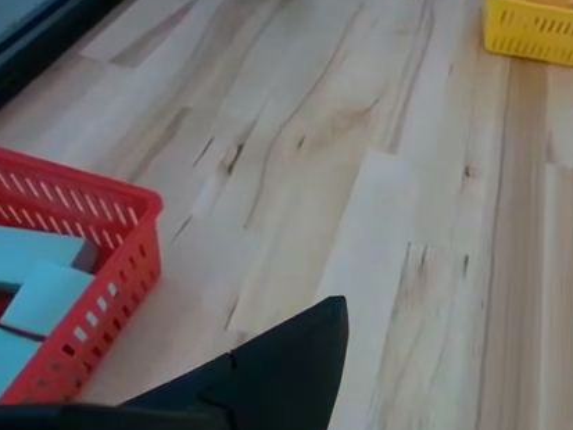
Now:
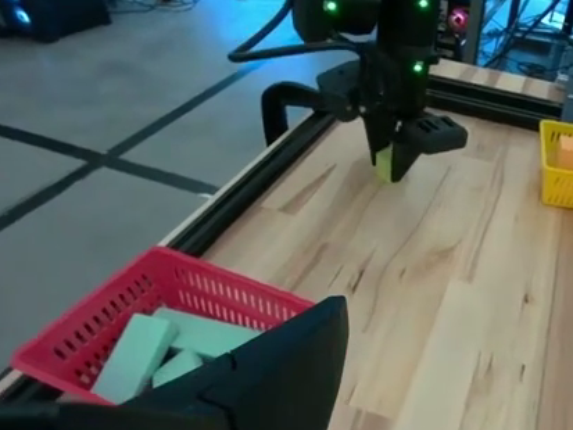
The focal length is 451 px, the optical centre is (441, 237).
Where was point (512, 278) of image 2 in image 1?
[449, 145]
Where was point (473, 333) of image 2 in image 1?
[400, 219]
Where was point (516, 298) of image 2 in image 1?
[455, 172]
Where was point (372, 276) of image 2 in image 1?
[256, 150]
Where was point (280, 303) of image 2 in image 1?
[93, 191]
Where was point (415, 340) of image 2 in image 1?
[320, 233]
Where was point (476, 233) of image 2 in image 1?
[400, 89]
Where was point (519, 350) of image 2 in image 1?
[460, 237]
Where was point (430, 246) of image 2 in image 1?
[338, 107]
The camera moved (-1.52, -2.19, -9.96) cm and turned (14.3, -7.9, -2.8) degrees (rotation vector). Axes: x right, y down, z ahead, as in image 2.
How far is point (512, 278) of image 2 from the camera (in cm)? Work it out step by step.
In image 1: (449, 145)
Lens distortion: small
Without the rotation = (449, 145) rotated by (-14.3, 7.9, 2.8) degrees = (513, 261)
Parallax in y = 261 − 278 = -17 px
Pixels from centre = 261 − 237 = 24 px
Depth = (focal length × move down − pixels from centre × move ahead) / parallax = (451 × (-2.19) − 24 × (-9.96)) / (-17) = (-987.69 − (-239.04)) / (-17) = -748.65 / (-17) = 44.0 cm
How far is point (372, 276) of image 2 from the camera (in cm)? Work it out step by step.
In image 1: (256, 150)
Lens distortion: small
Without the rotation = (256, 150) rotated by (-14.3, 7.9, 2.8) degrees = (329, 258)
Parallax in x = 329 − 372 = -43 px
Pixels from centre = 329 − 441 = -112 px
Depth = (focal length × move right − pixels from centre × move ahead) / parallax = (451 × (-1.52) − (-112) × (-9.96)) / (-43) = (-685.52 − 1115.52) / (-43) = -1801.04 / (-43) = 41.9 cm
